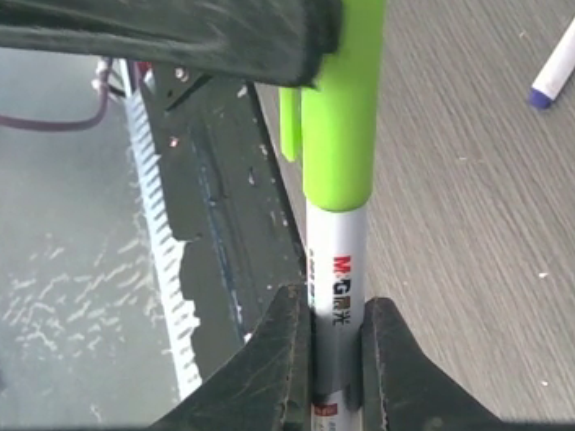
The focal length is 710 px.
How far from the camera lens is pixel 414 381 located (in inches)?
3.67

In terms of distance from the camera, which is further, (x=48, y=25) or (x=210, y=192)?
(x=210, y=192)

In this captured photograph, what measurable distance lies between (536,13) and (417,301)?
161 mm

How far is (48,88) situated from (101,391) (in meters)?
0.338

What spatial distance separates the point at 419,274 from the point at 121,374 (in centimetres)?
26.4

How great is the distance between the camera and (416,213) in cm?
37.8

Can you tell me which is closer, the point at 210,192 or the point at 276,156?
the point at 276,156

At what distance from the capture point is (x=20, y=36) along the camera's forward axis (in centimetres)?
10.2

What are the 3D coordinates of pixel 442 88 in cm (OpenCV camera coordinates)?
(8.6, -7.0, 38.4)

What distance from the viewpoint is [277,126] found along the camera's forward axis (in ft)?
1.549

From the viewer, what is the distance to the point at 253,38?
0.089 metres

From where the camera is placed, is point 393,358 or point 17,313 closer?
point 393,358

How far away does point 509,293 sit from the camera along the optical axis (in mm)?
329

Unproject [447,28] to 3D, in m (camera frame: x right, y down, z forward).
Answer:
(0.091, -0.105, 0.391)

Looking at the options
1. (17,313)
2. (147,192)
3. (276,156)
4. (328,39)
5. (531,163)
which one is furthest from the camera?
(17,313)

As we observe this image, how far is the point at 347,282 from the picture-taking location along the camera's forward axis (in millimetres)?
118

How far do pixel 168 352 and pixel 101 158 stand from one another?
204 mm

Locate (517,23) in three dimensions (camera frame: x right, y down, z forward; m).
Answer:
(0.120, -0.100, 0.359)

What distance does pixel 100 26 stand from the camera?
0.099 metres

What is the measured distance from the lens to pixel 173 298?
1.659 feet

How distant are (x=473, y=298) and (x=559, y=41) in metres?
0.135

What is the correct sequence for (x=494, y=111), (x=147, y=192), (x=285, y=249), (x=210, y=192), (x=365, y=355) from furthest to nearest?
(x=147, y=192) > (x=210, y=192) > (x=285, y=249) > (x=494, y=111) > (x=365, y=355)

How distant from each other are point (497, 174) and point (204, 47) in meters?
0.281
